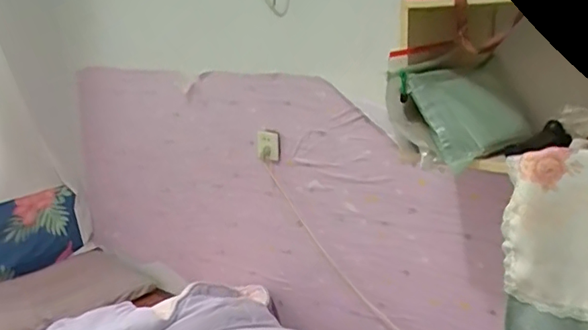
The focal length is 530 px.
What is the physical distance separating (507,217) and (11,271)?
212.5cm

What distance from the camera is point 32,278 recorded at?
2206 mm

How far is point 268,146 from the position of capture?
165.4cm

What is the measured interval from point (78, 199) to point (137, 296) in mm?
582

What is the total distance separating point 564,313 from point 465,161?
302mm

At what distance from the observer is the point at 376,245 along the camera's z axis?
58.72 inches

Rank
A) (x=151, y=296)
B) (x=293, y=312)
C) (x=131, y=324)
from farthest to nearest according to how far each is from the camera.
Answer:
1. (x=151, y=296)
2. (x=293, y=312)
3. (x=131, y=324)

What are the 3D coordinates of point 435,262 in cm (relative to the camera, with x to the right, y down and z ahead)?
(37.2, 25.7, 139.0)

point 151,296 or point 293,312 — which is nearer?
point 293,312

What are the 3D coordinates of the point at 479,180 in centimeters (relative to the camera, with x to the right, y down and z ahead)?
(43.9, 3.7, 124.6)

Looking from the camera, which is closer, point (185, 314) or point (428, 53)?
point (428, 53)

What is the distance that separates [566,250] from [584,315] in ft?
0.350

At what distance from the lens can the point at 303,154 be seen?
1.613 meters

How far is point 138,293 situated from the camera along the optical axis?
2.142m

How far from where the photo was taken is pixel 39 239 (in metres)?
2.359

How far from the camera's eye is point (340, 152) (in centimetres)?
149.2

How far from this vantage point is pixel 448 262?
1.366m

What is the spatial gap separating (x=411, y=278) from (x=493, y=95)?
22.63 inches

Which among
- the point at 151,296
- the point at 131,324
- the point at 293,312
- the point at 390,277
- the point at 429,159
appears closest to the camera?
the point at 429,159

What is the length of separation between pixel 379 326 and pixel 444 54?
2.806 feet

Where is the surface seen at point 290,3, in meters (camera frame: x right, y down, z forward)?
(-0.011, -0.487, 1.591)

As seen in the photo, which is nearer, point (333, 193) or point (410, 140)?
point (410, 140)

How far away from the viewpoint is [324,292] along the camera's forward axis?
5.473 ft
